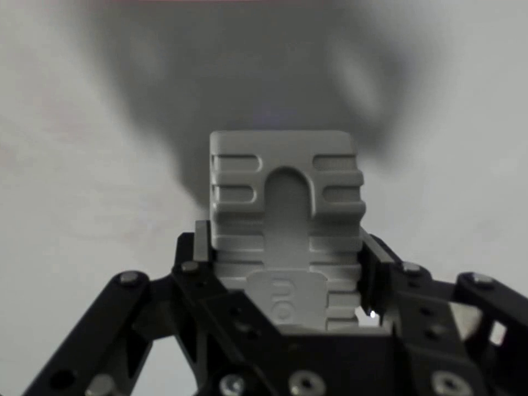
* **the grey ribbed eraser_width:** 5 cm
* **the grey ribbed eraser camera depth:** 15 cm
